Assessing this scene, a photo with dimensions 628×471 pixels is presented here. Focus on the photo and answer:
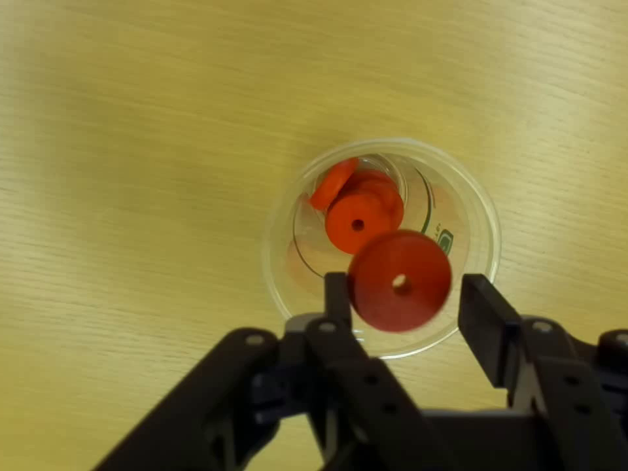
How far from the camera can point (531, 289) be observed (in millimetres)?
317

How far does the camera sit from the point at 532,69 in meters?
0.270

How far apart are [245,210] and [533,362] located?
0.220 meters

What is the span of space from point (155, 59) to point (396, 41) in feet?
0.439

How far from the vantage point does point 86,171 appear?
290mm

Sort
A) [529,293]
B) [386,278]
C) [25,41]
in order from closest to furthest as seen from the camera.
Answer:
[386,278], [25,41], [529,293]

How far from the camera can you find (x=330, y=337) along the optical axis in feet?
0.396

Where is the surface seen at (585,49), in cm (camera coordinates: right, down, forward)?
(15.1, -10.4, 26.7)

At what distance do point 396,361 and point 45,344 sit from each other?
243 mm

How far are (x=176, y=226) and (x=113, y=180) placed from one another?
46mm

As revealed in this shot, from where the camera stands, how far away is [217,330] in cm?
32.7

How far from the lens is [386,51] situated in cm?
26.7

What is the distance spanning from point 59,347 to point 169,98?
19.0 centimetres

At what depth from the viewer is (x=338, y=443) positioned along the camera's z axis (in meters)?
0.101

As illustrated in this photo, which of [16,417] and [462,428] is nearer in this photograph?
[462,428]

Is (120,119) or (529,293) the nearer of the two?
(120,119)

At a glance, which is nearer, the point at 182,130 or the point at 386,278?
the point at 386,278

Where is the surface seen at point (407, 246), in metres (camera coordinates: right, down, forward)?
(0.031, 0.004, 0.160)

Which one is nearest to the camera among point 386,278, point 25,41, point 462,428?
point 462,428

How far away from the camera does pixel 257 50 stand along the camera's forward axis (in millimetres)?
267

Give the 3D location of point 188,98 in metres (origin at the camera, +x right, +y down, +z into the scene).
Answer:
(-0.072, -0.078, 0.276)

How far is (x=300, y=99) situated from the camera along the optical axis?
0.276 m

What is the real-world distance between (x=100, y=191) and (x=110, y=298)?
0.073 meters
